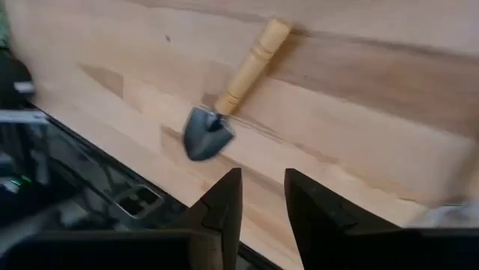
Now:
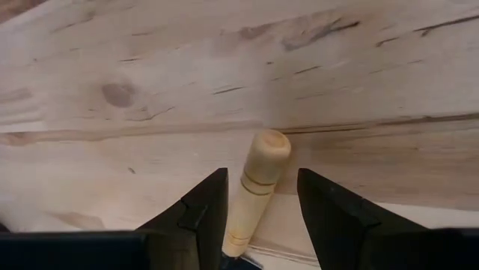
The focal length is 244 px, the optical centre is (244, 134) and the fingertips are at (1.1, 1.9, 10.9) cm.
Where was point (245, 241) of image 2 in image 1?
[236, 101]
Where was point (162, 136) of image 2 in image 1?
[201, 14]
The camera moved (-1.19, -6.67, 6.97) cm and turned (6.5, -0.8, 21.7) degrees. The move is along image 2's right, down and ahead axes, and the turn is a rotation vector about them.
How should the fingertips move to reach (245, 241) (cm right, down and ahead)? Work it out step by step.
In image 1: (236, 101)
Lens distortion: small
With the camera's turn undone = (236, 101) rotated by (-6.5, 0.8, -21.7) degrees = (233, 133)
Shift in y = 133 - 241 = -108 px
Pixels from centre = 133 - 134 = -1 px
Depth = (focal length × move down - pixels from centre × move ahead) / shift = (244 × (-6.67) - (-1) × 6.97) / (-108) = (-1627.48 - (-6.97)) / (-108) = -1620.51 / (-108) = 15.0 cm
Right of the camera = (x - centre x) × depth / focal length = (245 - 244) × 15.0 / 244 = 0.1 cm
Down from the camera = (y - centre y) × depth / focal length = (241 - 134) × 15.0 / 244 = 6.6 cm
From the fingertips = (right, down, depth) - fingertips = (0.1, 6.6, 15.0) - (1.1, 1.9, 10.9) = (-1.0, 4.7, 4.1) cm
Is that point where the fingertips would close? no
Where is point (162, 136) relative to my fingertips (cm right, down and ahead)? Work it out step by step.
In image 1: (201, 14)
Lens distortion: small
With the camera's turn undone = (201, 14) rotated by (-6.5, 0.8, -21.7) degrees = (172, 69)
Shift in y = 69 - 136 = -67 px
Pixels from centre = 69 - 134 = -65 px
Depth = (focal length × move down - pixels from centre × move ahead) / shift = (244 × (-6.67) - (-65) × 6.97) / (-67) = (-1627.48 - (-453.05)) / (-67) = -1174.43 / (-67) = 17.5 cm
Right of the camera = (x - centre x) × depth / focal length = (162 - 244) × 17.5 / 244 = -5.9 cm
Down from the camera = (y - centre y) × depth / focal length = (136 - 134) × 17.5 / 244 = 0.1 cm
From the fingertips = (right, down, depth) - fingertips = (-5.9, 0.1, 17.5) - (1.1, 1.9, 10.9) = (-7.0, -1.8, 6.6) cm
Is that point where the fingertips would close? no
